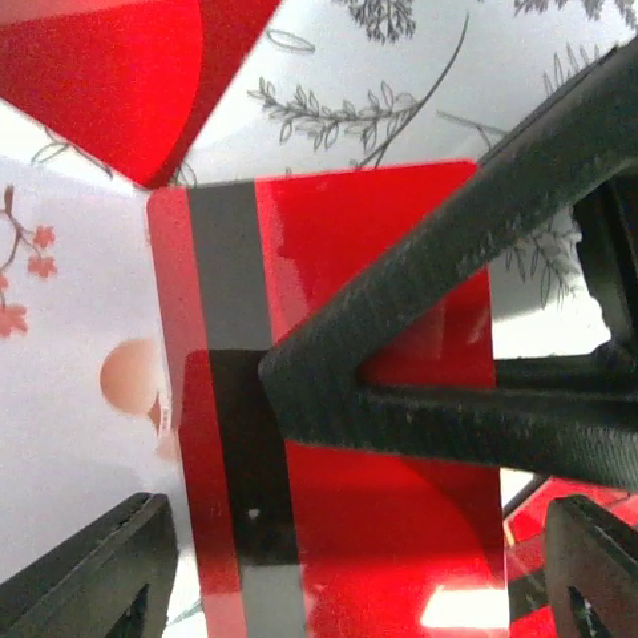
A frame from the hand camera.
### Where does the card located at (21, 402) sit laterally compared with the fingertips (meters)? Roughly is fine.
Left: 0.05 m.

### To center the gripper's aim on the card located at (21, 402), which vertical direction in the camera picture?
Up.

### In this picture, how far from the camera is the card located at (21, 402) (meters)? Roughly is fine.
0.09 m.

